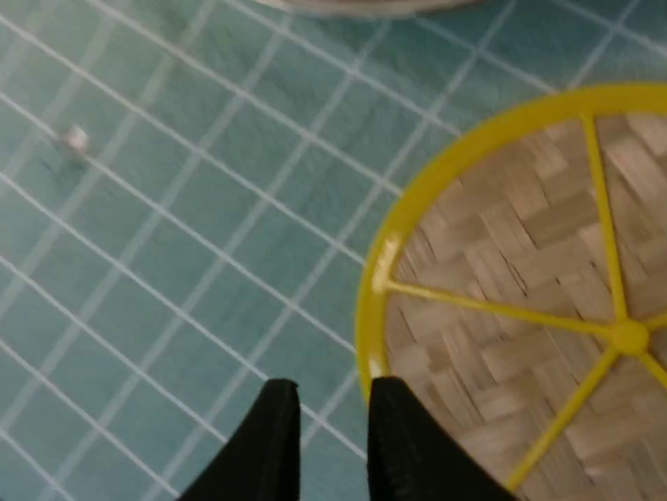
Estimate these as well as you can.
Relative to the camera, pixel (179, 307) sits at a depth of 0.314 m.
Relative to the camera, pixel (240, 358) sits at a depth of 0.308 m.
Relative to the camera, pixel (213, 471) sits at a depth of 0.083 m.
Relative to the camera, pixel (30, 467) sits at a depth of 0.325 m.
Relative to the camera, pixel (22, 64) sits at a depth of 0.339 m.
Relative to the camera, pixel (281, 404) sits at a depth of 0.102 m.
